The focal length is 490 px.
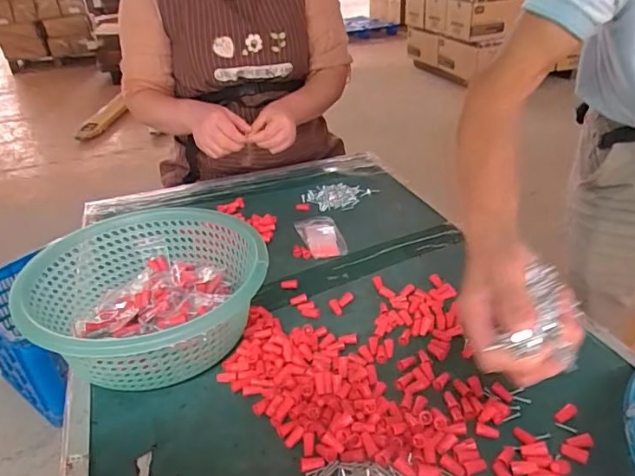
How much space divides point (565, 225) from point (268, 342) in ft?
2.042

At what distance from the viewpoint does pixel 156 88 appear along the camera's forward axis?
1060 millimetres

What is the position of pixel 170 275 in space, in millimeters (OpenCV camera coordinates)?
(-202, 52, 669)

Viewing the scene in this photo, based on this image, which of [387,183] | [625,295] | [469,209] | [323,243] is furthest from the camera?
[387,183]

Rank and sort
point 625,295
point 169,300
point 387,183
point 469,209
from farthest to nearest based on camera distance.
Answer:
1. point 387,183
2. point 625,295
3. point 169,300
4. point 469,209

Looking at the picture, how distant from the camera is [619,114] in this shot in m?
0.709

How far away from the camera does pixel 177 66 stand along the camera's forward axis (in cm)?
105.2

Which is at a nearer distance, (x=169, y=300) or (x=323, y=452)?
(x=323, y=452)

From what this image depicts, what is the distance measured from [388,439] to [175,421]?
0.222 metres

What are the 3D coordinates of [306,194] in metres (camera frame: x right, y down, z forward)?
(-0.022, -0.086, 0.960)

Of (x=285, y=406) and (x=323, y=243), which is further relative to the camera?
(x=323, y=243)

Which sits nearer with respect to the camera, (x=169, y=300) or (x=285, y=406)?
(x=285, y=406)

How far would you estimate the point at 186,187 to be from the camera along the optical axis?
1011 millimetres

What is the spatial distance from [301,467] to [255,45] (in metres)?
0.854

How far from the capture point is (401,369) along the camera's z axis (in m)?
0.547

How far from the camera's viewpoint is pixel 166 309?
0.620m

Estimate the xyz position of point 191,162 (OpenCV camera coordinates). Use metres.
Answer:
(-0.295, -0.177, 1.137)

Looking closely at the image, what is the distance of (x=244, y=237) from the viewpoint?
0.649 meters

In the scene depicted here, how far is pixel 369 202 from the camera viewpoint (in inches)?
36.34

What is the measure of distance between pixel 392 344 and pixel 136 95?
0.778m

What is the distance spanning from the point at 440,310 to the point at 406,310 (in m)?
0.043

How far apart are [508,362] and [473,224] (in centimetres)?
13.8

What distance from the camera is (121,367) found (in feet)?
1.627
